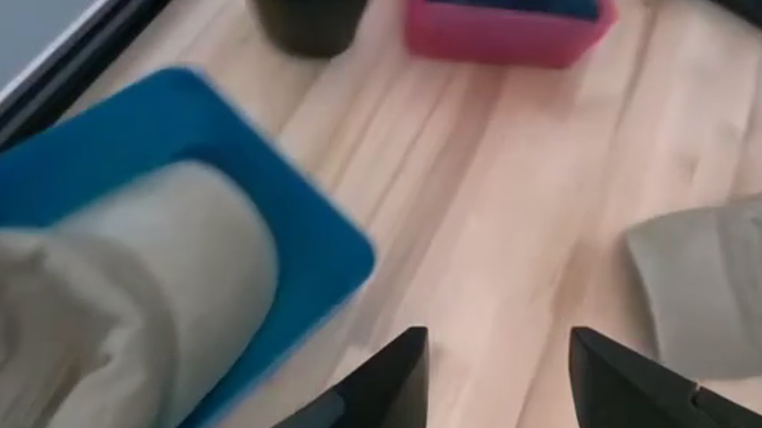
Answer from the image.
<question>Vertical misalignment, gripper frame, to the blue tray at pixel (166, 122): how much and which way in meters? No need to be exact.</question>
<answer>0.03 metres up</answer>
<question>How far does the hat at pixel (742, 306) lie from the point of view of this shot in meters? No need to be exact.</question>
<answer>0.40 metres</answer>
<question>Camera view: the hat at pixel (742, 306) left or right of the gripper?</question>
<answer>right</answer>
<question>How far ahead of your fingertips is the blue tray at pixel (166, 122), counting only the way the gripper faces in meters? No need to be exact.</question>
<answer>0.25 metres</answer>
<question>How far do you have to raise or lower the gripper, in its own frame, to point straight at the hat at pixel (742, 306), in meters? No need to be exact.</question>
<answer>0.11 metres down</answer>
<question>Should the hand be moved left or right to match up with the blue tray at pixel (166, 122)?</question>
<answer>left</answer>
